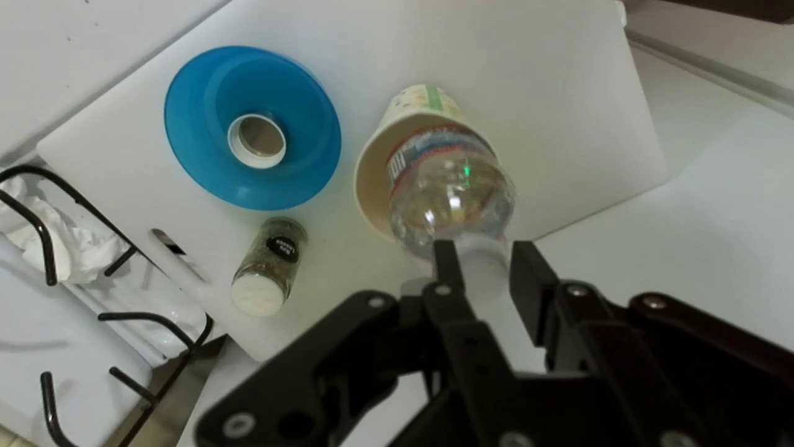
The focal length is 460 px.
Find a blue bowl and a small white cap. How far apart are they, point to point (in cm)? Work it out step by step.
Blue bowl: at (188, 133), depth ≈ 32.9 cm
Small white cap: at (267, 162), depth ≈ 36.2 cm
Offset in the image plane ≈ 5.0 cm
Depth offset = 36.2 − 32.9 = 3.3 cm
Total distance = √(offset in the image plane² + depth offset²) = √(5.0² + 3.3²) = 6.0 cm
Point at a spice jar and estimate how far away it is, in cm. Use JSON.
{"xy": [273, 248], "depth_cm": 36.1}
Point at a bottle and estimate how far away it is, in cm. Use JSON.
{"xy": [452, 195], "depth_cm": 20.3}
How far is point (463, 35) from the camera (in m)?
0.320
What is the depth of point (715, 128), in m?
0.396
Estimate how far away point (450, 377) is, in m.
0.091
